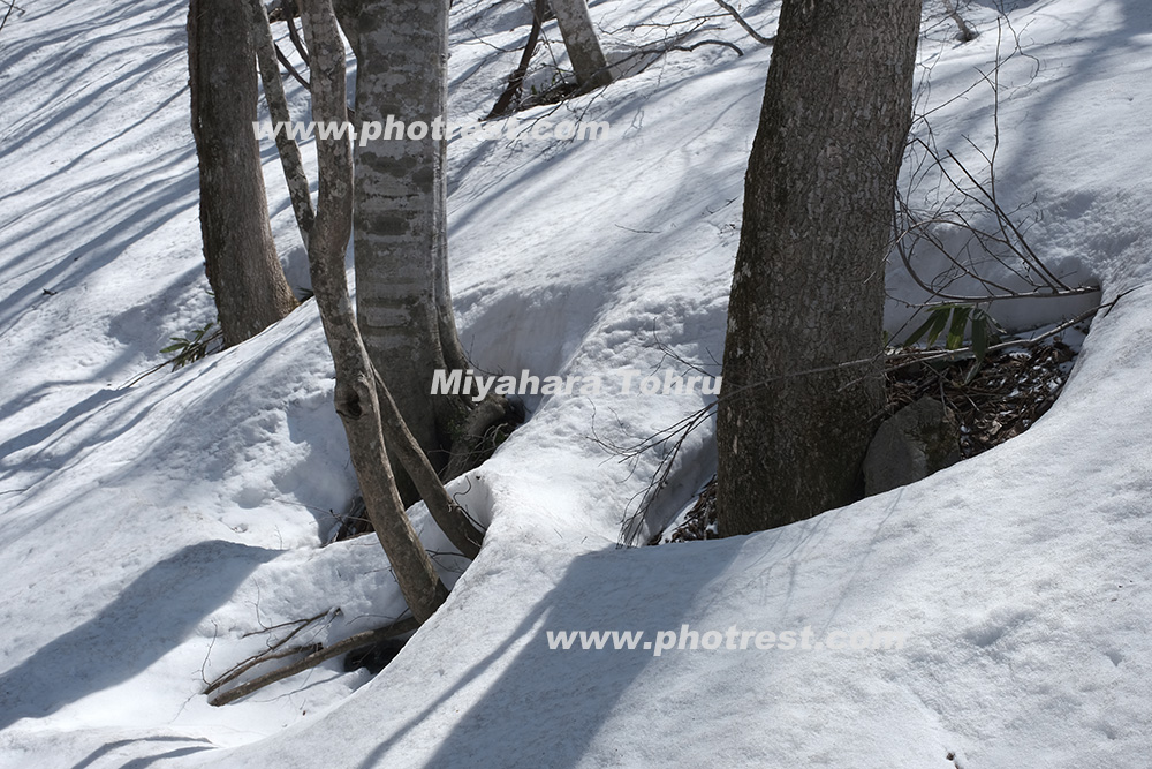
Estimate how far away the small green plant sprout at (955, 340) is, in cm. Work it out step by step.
Opposite edges: (901, 347), (1001, 331)
Actual size ≈ 37.0 cm
Apparent size = √((1001 − 901)² + (347 − 331)²) = 101 px
Focal length ≈ 940 px
Distance from the camera = focal length × actual size / apparent size = 940 × 37.0 / 101 = 344.4 cm
